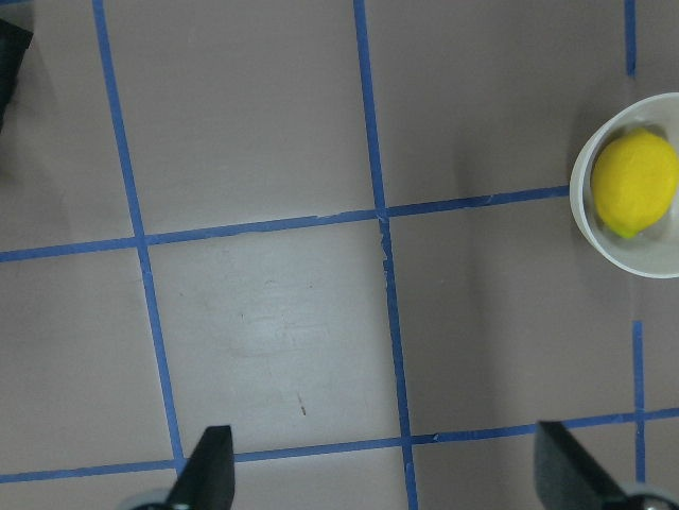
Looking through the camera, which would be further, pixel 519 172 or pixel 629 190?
pixel 519 172

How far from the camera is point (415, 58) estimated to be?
45.5cm

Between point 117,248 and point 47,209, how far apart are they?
0.253 feet

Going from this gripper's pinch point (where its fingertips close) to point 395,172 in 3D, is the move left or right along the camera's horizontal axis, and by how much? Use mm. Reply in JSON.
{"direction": "right", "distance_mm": 38}

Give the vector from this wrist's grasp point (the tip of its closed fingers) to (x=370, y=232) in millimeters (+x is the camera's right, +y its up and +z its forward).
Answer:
(15, 82, 320)

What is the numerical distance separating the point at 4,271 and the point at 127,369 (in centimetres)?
15.6

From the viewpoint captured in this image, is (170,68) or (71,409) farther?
(71,409)

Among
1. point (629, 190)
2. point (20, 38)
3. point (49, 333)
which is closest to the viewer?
point (629, 190)

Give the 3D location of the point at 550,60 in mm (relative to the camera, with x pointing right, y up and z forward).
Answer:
(192, 182, 453)

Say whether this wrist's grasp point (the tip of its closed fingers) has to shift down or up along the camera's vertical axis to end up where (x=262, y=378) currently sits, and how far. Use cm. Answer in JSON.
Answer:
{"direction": "down", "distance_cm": 6.8}

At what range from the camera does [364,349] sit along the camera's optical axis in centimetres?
49.9

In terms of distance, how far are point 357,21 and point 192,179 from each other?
0.213 m

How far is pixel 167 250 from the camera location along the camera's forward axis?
19.17 inches

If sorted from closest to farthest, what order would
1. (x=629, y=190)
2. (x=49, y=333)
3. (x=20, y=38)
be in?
(x=629, y=190) → (x=20, y=38) → (x=49, y=333)

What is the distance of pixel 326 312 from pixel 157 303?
0.170 m

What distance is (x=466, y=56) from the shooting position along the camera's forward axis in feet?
1.489

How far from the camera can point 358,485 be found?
522mm

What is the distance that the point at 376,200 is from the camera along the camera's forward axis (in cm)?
47.6

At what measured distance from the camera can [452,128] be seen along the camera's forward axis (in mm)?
464

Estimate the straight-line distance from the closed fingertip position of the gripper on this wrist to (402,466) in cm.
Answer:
39.6

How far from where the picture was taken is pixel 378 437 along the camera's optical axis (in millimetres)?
513

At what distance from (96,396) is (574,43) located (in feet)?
1.916

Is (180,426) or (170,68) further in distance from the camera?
(180,426)

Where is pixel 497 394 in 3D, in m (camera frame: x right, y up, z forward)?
(0.158, -0.141, 0.504)

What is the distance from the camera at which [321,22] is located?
1.481 feet

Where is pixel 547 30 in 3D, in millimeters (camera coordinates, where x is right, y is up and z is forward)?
(188, 207, 449)

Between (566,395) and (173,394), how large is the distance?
40.4cm
